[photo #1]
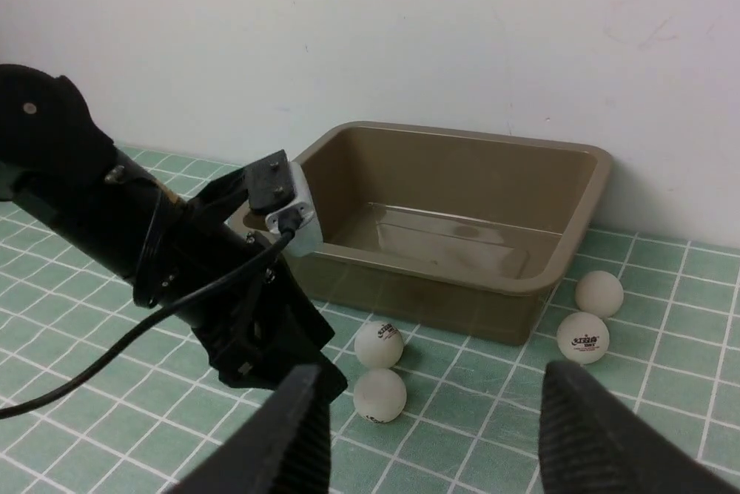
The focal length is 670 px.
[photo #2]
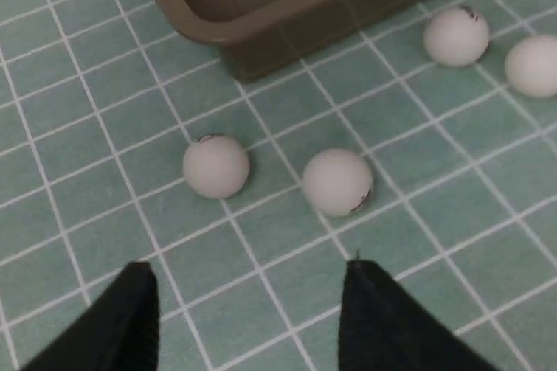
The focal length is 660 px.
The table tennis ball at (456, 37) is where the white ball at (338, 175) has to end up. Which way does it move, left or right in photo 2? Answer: right
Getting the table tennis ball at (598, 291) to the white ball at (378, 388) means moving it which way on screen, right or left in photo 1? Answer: left
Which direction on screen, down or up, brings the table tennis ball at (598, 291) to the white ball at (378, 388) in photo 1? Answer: down
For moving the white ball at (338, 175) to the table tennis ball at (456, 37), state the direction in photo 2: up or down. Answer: up
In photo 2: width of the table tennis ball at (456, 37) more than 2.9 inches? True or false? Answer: false
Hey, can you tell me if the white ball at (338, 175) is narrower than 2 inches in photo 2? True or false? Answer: true
